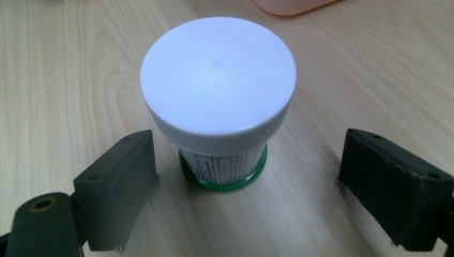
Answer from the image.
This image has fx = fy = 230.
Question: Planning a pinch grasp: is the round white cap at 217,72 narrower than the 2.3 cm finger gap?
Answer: No

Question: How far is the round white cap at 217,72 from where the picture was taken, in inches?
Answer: Maybe 2.4 in.

